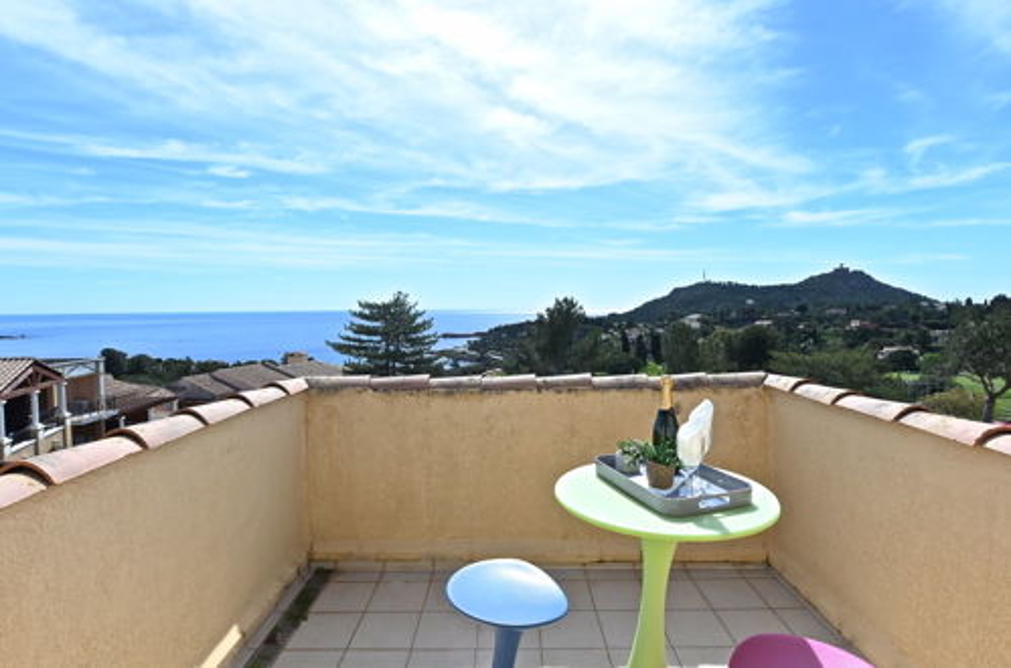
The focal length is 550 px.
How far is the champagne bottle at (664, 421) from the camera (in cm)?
219.7
